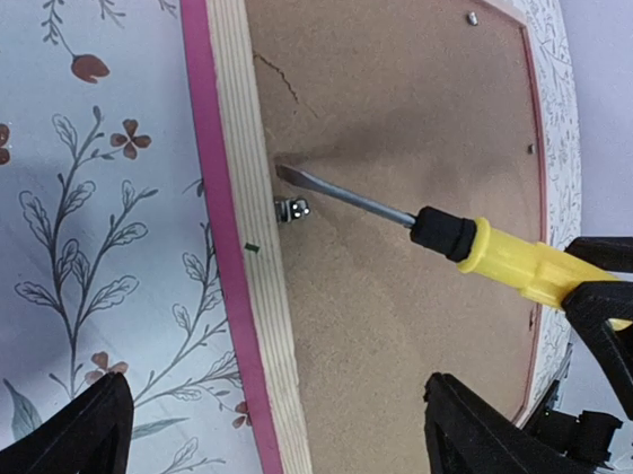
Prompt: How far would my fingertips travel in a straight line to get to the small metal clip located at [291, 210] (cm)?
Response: 6.4 cm

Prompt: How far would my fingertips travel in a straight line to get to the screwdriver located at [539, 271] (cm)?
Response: 9.0 cm

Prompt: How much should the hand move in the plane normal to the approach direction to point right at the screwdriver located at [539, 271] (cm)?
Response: 8.4 cm to the right / 2.4 cm up

